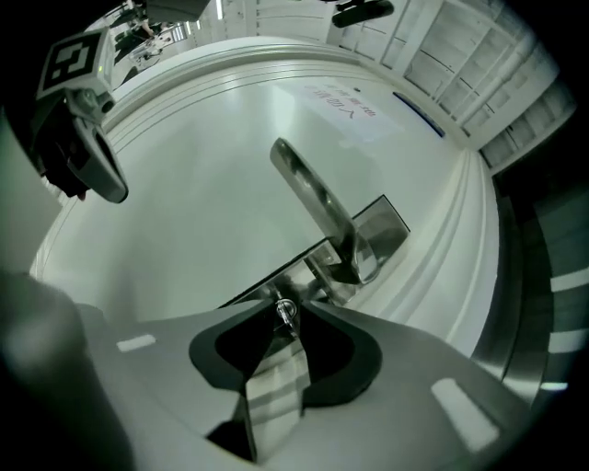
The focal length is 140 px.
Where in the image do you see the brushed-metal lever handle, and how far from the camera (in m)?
[308,189], 0.098 m

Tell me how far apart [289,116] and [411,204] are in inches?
10.71

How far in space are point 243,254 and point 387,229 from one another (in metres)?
0.188

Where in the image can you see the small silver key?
[286, 314]

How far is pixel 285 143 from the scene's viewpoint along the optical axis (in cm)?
10.1

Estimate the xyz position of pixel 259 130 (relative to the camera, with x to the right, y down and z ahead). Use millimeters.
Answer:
(-57, -171, 198)

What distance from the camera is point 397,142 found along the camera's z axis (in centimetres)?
24.0

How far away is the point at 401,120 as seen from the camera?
28.6 centimetres

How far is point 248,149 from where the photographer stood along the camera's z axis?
0.184 m

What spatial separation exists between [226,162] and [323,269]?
0.191 metres

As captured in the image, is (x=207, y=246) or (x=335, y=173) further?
(x=335, y=173)

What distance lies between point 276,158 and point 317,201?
54mm

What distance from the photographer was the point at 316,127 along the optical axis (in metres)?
0.214

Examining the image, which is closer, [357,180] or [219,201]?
[219,201]

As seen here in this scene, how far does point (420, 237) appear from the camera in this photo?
0.165 metres

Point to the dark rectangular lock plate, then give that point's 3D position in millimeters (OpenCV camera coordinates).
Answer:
[382, 231], at (119, -1, 167)

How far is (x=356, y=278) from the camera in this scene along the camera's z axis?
0.105m

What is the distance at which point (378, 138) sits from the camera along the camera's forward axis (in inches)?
9.11

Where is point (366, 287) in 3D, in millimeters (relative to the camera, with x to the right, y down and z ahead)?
(79, 60, 134)
